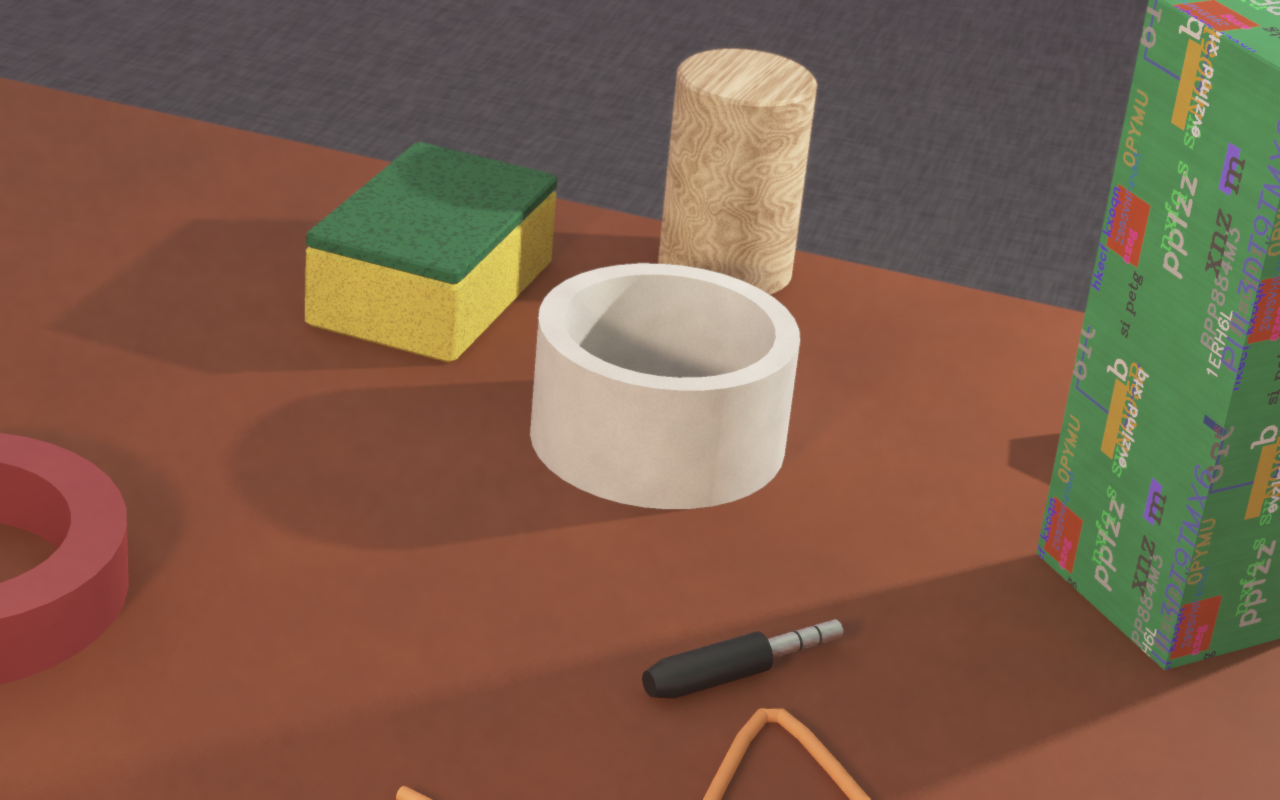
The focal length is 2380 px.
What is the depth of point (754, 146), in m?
0.933
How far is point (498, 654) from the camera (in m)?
0.749
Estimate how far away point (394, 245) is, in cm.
89.7
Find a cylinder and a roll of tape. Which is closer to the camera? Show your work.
Cylinder: pixel (737, 165), depth ≈ 93.7 cm
Roll of tape: pixel (660, 417), depth ≈ 81.1 cm
Depths: 81.1 < 93.7
Answer: roll of tape
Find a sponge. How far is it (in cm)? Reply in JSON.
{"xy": [429, 251], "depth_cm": 89.6}
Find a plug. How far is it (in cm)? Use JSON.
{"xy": [730, 660], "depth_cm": 73.9}
